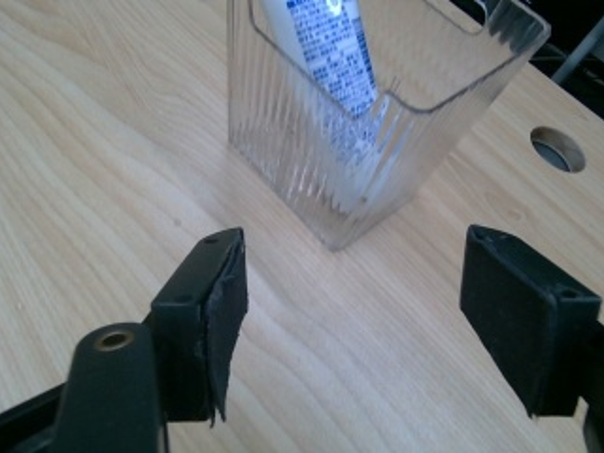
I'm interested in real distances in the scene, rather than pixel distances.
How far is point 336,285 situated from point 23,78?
215 mm

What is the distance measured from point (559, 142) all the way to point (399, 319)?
0.785ft

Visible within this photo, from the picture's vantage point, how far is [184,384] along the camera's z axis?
0.072m

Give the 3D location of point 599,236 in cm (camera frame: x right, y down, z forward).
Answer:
(20.9, 0.7, 27.6)

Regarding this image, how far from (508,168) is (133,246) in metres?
0.255

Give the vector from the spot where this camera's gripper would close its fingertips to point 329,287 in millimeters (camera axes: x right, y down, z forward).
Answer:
(0, 23, 101)

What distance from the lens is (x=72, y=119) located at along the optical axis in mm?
234

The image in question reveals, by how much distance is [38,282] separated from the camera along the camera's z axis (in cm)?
18.4

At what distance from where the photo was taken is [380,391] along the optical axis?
190 millimetres

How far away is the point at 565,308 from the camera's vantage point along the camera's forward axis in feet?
0.214

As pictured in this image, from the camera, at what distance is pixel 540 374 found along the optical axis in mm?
70

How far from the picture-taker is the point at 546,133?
33.5 centimetres

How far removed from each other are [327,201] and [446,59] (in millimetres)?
95

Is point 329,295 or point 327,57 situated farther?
point 329,295

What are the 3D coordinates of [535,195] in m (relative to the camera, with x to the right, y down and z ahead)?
(0.166, -0.022, 0.284)

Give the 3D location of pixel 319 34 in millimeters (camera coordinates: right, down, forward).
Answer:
(8, -82, 174)

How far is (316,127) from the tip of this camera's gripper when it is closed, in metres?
0.081

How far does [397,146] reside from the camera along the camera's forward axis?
145 mm

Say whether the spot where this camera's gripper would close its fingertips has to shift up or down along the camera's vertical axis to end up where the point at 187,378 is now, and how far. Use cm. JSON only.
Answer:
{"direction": "down", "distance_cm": 1.8}

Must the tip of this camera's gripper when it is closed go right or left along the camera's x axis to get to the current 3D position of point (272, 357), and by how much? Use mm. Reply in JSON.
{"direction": "left", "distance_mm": 28}

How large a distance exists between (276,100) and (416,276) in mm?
121

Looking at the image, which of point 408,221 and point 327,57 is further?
point 408,221

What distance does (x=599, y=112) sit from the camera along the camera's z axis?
4.999ft

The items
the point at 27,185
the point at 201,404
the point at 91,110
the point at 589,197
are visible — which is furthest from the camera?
the point at 589,197

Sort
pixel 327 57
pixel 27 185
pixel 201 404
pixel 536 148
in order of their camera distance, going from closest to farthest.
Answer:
pixel 201 404 < pixel 327 57 < pixel 27 185 < pixel 536 148

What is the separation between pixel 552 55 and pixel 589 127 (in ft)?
5.423

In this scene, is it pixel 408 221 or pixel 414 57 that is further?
pixel 408 221
